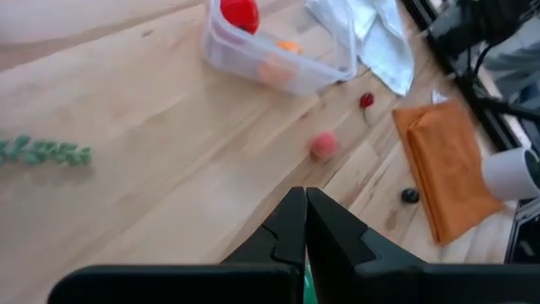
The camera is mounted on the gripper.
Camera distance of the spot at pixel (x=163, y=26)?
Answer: 333 mm.
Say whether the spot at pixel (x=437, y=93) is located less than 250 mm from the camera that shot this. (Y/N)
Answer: N.
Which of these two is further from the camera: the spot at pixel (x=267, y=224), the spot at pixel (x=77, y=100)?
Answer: The spot at pixel (x=77, y=100).
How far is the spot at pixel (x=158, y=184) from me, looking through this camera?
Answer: 287 mm.
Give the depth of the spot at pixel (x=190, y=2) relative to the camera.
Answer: 359 mm.
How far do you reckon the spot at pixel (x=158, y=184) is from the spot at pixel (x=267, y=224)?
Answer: 234 mm.
